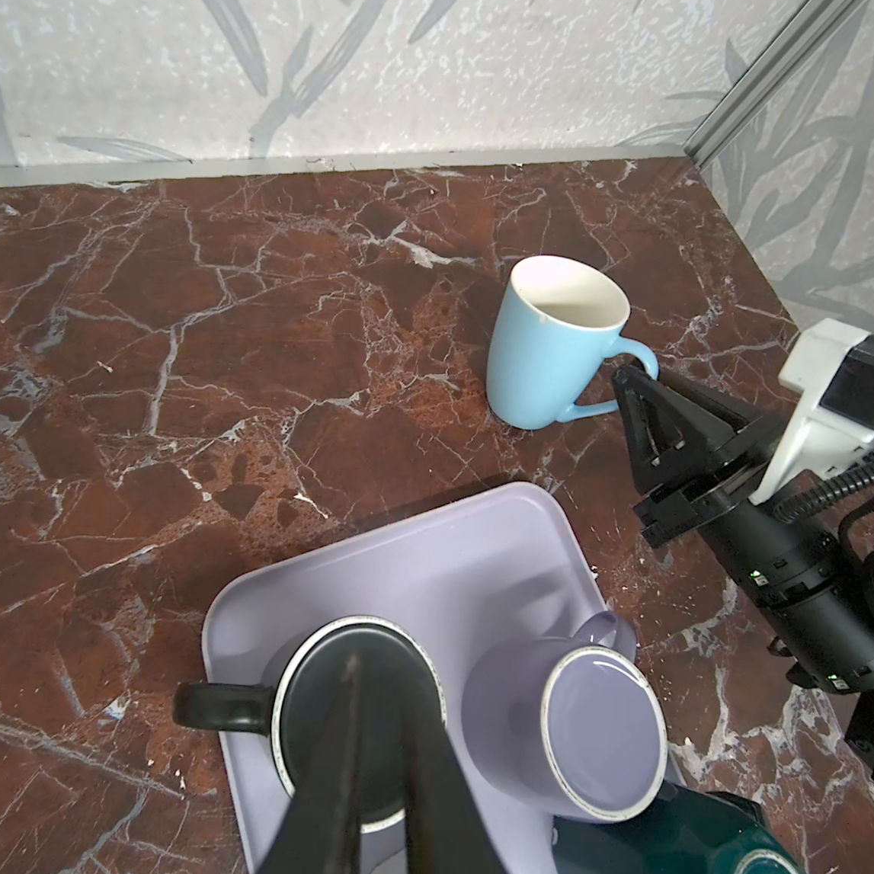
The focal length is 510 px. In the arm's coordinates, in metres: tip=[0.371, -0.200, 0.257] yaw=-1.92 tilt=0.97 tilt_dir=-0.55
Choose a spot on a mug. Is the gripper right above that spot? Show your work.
Mug: at (549, 346)
Where the gripper would land: (286, 703)
Offset right in the picture ≈ 0.158 m
Offset up in the picture ≈ 0.197 m
Picture right, in the arm's axes = (cos(yaw), sin(yaw)) = (cos(-1.92), sin(-1.92)) = (-0.342, -0.940)
Picture up, in the arm's axes = (-sin(yaw), cos(yaw)) = (0.940, -0.342)
Move = offset right · picture right + offset up · picture up = 0.158 · (-0.342, -0.940) + 0.197 · (0.940, -0.342) = (0.131, -0.216) m
Target = tip + move = (0.371, -0.200) + (0.131, -0.216) = (0.502, -0.416) m
Length of the move = √(0.131² + (-0.216)²) = 0.253 m
Lined up (within 0.02 m)? 0.253 ≥ 0.02, so no
